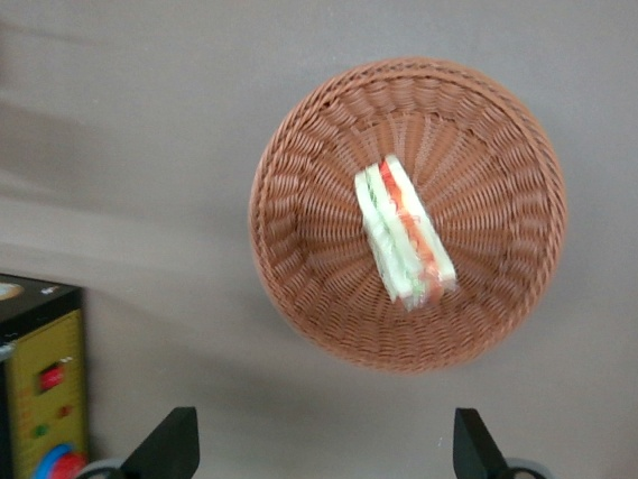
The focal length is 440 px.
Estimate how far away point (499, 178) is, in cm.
43.2
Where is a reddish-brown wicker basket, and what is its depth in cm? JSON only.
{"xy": [303, 146], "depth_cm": 41.5}
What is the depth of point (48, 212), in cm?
47.5
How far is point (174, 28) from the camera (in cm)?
41.8
